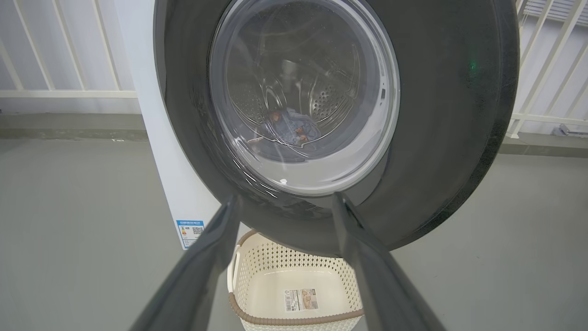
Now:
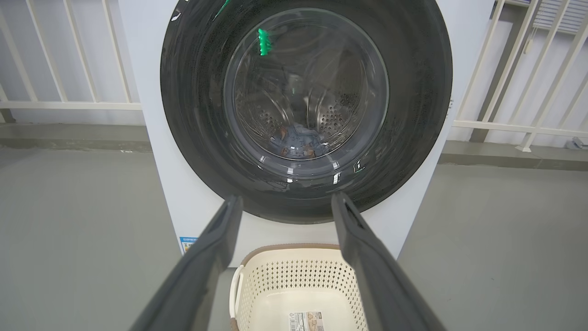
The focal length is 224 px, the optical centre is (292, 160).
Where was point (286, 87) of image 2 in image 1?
[278, 72]
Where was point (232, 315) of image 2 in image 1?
[230, 290]
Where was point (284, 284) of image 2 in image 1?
[279, 264]
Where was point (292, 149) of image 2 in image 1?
[285, 133]
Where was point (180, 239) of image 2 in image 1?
[177, 223]
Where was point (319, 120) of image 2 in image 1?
[312, 106]
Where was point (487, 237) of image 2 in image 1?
[473, 219]
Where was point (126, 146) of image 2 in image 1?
[117, 135]
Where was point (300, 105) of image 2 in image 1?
[292, 90]
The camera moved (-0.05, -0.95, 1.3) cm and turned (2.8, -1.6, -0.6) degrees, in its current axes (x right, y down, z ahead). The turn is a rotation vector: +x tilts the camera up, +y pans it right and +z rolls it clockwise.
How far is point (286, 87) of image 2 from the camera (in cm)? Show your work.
In image 1: (278, 72)
Lens distortion: small
With the camera's turn undone = (278, 72) rotated by (-2.8, 1.6, 0.6) degrees = (285, 84)
Disparity in y = 84 - 87 = -3 px, too small to triangulate
Depth by eye ≈ 39.9 cm
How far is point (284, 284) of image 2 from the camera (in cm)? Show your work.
In image 1: (279, 264)
Lens distortion: small
With the camera's turn undone = (279, 264) rotated by (-2.8, 1.6, 0.6) degrees = (284, 277)
Disparity in y = 277 - 284 = -7 px, too small to triangulate
Depth by eye ≈ 54.5 cm
